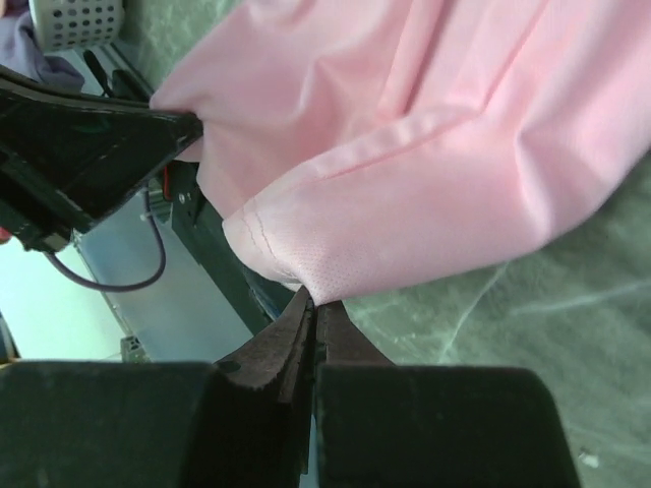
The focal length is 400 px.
Operator: How much lateral travel brings the tool tip in line with the pink cloth seen at (392, 142) in m? Leave out the unit. Use signs: + is right.
Robot: 0.03
Operator: What advance is still needed to bring the fingertips level with the pink cloth seen at (392, 142) in m? Leave out the unit.
Robot: 0.07
